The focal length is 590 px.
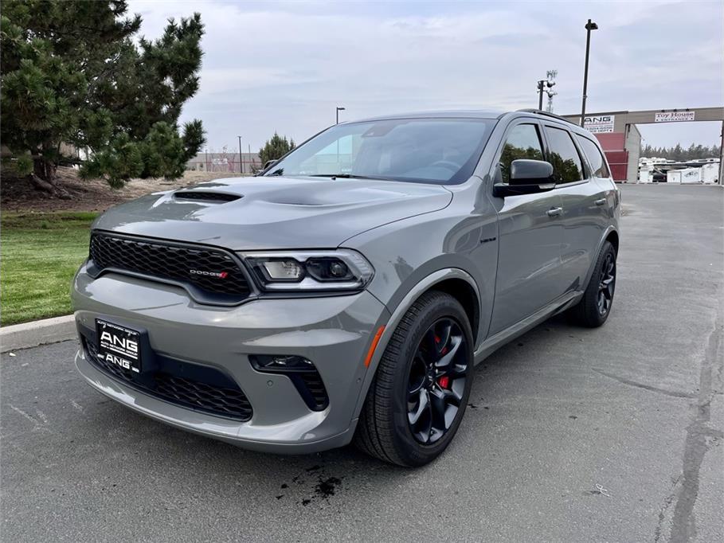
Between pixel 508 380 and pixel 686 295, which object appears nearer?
pixel 508 380

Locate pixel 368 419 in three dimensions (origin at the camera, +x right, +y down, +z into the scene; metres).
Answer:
(0.03, 0.63, 2.51)

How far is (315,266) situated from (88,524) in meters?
1.39

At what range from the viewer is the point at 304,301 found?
2230 millimetres

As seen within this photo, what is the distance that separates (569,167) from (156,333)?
11.4 feet

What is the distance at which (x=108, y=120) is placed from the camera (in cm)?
1058

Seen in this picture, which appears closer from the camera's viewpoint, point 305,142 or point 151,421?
point 151,421

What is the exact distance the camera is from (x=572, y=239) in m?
4.29

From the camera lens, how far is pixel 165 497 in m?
2.55

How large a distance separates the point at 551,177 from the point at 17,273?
562cm

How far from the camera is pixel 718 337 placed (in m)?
5.12

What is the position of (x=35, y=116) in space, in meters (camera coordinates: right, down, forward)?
(-5.09, -2.41, 9.11)

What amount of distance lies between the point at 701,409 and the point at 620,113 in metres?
50.9

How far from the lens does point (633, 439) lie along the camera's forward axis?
318 cm

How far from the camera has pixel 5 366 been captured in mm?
4010

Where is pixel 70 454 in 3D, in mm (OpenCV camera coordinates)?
(-1442, 905, 2894)

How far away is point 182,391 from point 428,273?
3.88ft

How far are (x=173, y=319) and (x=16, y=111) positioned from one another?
8550 millimetres

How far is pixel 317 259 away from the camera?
2271 millimetres

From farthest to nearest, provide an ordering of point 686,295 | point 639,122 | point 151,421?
point 639,122 → point 686,295 → point 151,421

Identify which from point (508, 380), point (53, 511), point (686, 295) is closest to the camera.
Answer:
point (53, 511)

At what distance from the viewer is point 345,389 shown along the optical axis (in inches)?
90.6

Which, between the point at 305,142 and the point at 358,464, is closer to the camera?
the point at 358,464
